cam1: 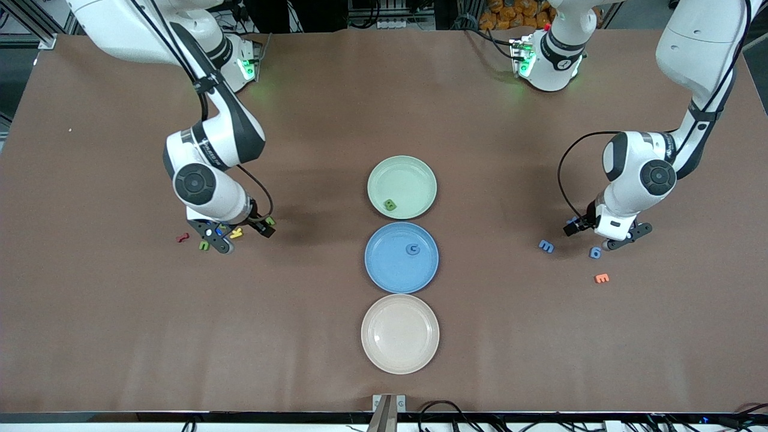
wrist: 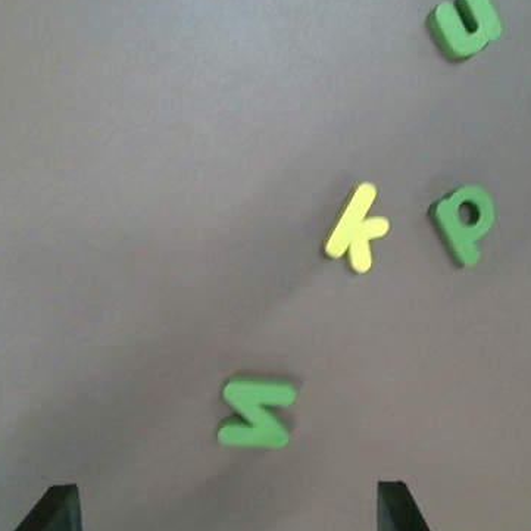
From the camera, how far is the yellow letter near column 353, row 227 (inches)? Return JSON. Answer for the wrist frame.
{"result_in": 9.5}
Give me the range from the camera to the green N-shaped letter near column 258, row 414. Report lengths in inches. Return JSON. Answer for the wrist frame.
{"result_in": 9.9}
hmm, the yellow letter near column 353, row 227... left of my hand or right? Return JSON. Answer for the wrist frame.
{"result": "right"}
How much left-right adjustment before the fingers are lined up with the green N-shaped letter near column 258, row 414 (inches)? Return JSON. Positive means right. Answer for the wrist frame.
{"right_in": 0.3}
